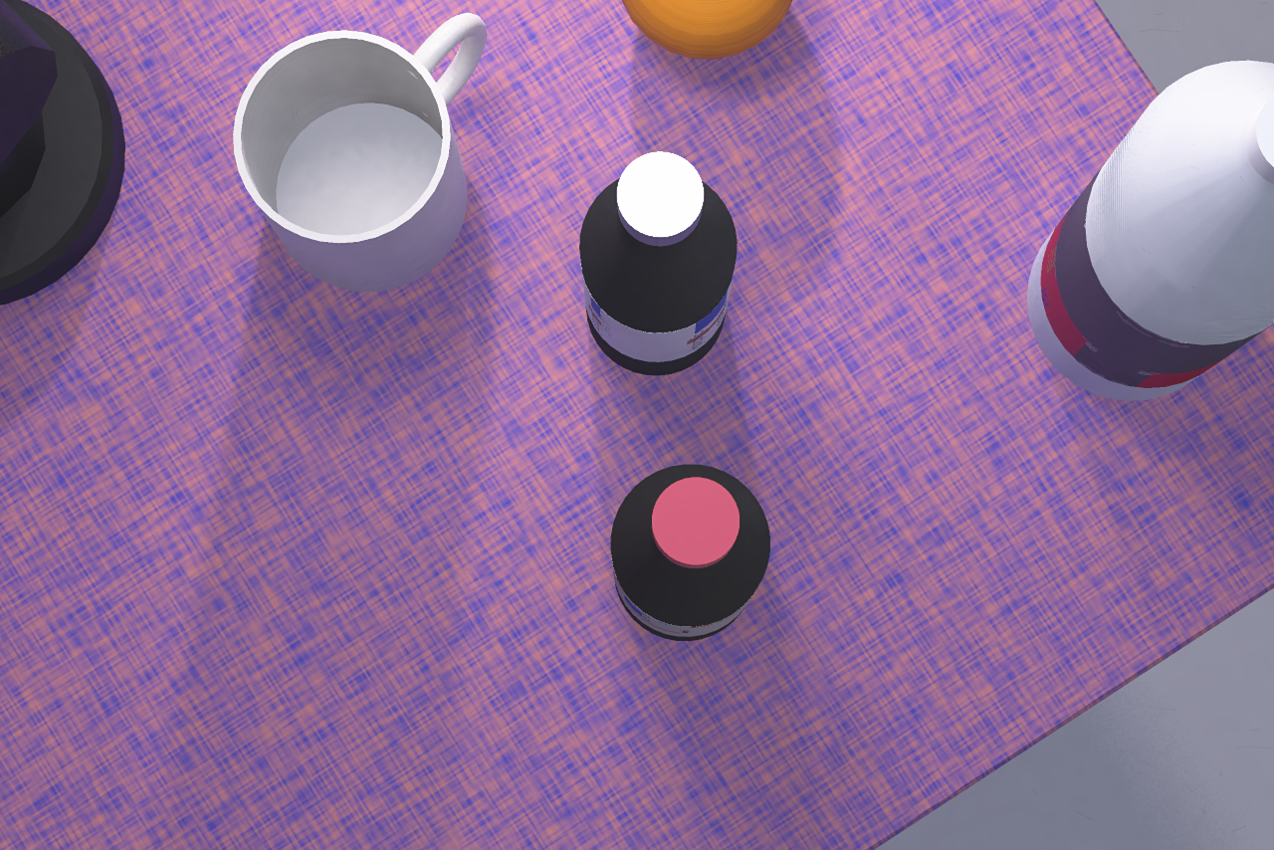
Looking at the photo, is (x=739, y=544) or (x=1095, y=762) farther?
(x=1095, y=762)

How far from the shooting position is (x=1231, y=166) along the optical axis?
35.46 inches

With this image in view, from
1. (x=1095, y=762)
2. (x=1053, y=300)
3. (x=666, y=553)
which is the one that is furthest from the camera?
(x=1095, y=762)

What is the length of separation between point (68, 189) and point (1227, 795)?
3.168 ft

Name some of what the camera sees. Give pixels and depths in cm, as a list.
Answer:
- mug [359, 152]: 118.5 cm

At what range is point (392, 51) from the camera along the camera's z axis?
1083 mm

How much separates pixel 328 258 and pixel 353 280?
0.152ft

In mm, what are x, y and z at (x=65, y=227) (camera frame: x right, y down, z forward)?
(-239, -83, 1150)

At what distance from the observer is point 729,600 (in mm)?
1016

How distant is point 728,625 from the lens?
1.155 metres

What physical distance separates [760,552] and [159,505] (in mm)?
292

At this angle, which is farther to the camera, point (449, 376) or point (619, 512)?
point (449, 376)

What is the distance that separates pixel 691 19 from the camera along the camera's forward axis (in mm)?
1136

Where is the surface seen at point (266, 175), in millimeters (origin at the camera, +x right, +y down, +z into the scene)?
(-155, -104, 1152)

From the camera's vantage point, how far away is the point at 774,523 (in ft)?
3.836

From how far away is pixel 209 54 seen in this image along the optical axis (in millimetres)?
1195

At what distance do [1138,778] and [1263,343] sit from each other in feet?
2.242

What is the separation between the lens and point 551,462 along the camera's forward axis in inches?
46.17
